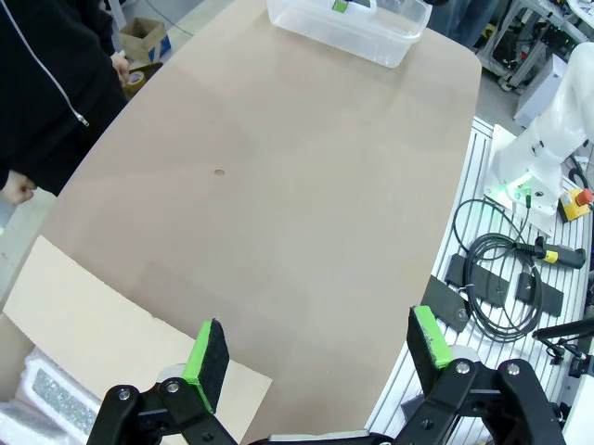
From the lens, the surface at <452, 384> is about 3.3 in away.
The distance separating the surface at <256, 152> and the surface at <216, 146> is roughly 2.3 in.
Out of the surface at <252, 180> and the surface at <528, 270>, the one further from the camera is the surface at <528, 270>.
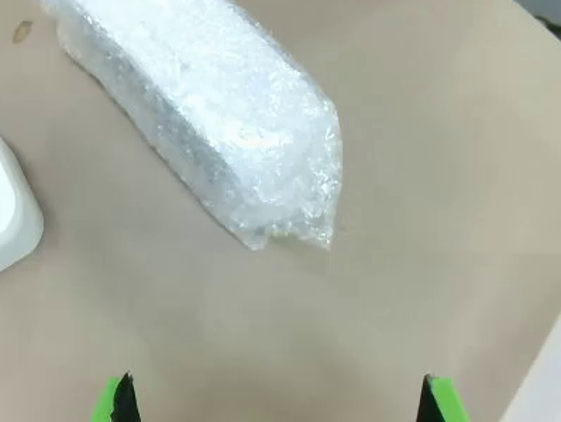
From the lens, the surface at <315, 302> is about 8.2 in away.
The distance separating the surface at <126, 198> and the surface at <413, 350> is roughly 5.5 in.
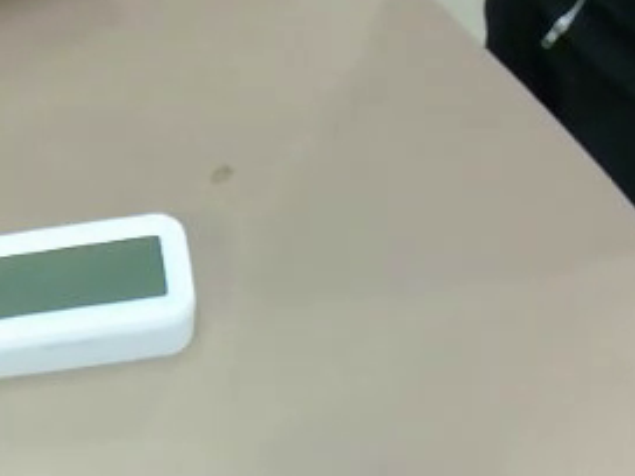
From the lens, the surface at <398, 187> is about 19.6 in away.
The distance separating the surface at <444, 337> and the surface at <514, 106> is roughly 6.9 in.
